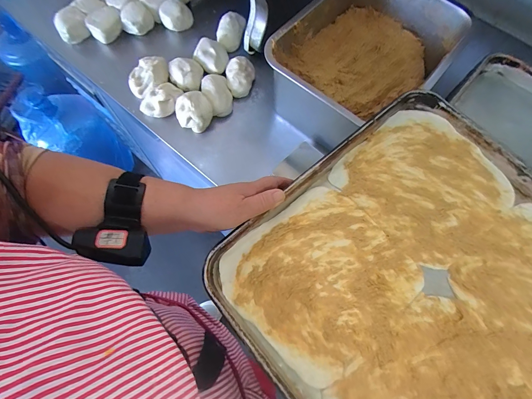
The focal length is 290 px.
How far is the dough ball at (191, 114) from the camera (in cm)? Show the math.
Edges: (196, 90), (196, 133)
Physical size ≈ 8.7 cm
Apparent size = 133 − 90 = 43 px
Distance from the camera = focal length × physical size ÷ apparent size = 290 × 8.7 ÷ 43 = 58.7 cm
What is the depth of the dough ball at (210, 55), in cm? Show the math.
Edges: (197, 43), (225, 70)
Physical size ≈ 8.6 cm
Apparent size = √((225 − 197)² + (70 − 43)²) = 39 px
Distance from the camera = focal length × physical size ÷ apparent size = 290 × 8.6 ÷ 39 = 63.9 cm
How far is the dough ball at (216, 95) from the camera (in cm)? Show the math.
Edges: (209, 74), (225, 116)
Physical size ≈ 9.7 cm
Apparent size = √((225 − 209)² + (116 − 74)²) = 45 px
Distance from the camera = focal length × physical size ÷ apparent size = 290 × 9.7 ÷ 45 = 62.5 cm
